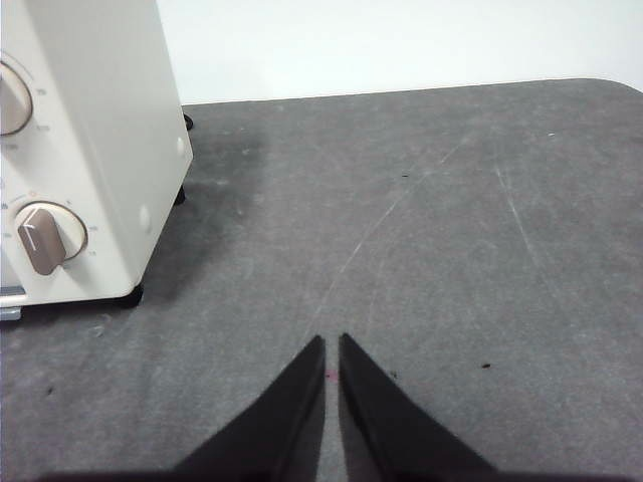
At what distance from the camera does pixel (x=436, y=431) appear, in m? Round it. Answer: 0.07 meters
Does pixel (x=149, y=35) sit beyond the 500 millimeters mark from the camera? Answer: No
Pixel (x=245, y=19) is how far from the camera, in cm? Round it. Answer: 61 centimeters
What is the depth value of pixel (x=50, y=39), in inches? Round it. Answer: 8 inches
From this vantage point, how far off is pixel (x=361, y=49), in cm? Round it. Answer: 63 centimeters
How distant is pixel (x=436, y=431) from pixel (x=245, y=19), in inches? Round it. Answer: 25 inches
